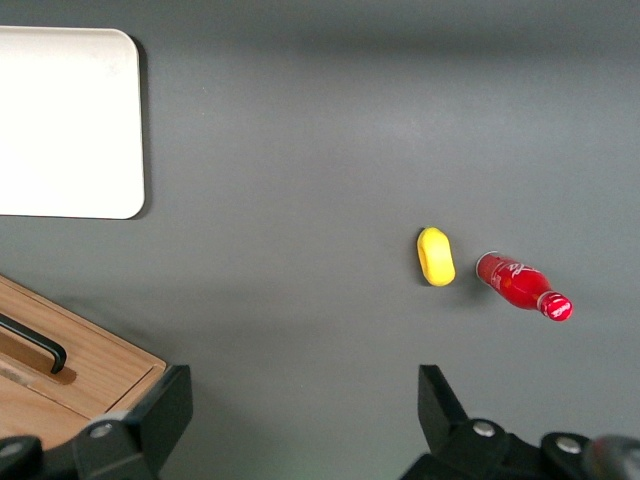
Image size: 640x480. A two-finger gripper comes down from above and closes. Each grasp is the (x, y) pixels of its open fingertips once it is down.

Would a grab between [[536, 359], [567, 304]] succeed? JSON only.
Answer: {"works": false, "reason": "slips"}

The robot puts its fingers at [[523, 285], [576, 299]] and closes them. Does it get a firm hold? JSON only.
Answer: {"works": true}

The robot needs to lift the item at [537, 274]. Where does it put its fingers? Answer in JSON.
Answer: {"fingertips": [[537, 332], [564, 273]]}

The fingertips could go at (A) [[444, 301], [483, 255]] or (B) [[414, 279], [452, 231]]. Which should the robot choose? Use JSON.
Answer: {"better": "B", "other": "misses"}

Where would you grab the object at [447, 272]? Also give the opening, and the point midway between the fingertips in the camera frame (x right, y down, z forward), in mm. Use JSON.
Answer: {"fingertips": [[412, 260], [453, 251]], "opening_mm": 60, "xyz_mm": [156, 22, 555]}

